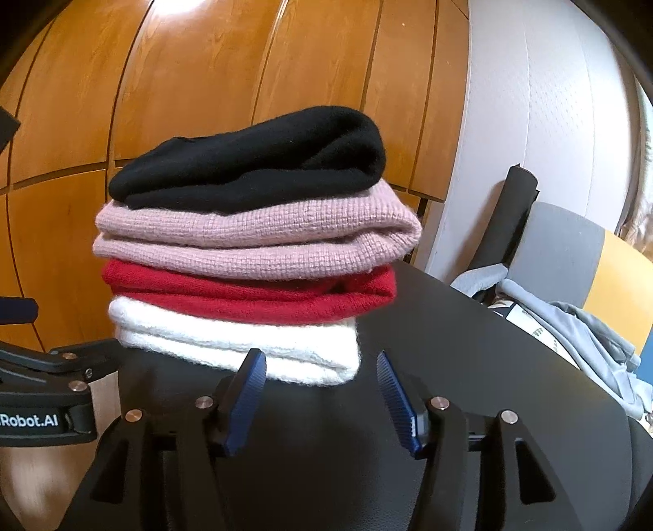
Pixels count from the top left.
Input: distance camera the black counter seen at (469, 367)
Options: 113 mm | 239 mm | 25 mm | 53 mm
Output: 239 mm
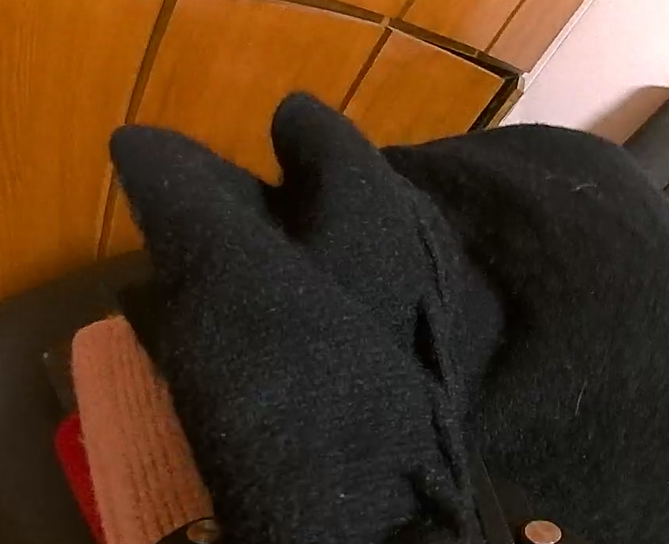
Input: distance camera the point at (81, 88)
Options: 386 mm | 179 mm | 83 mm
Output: 386 mm
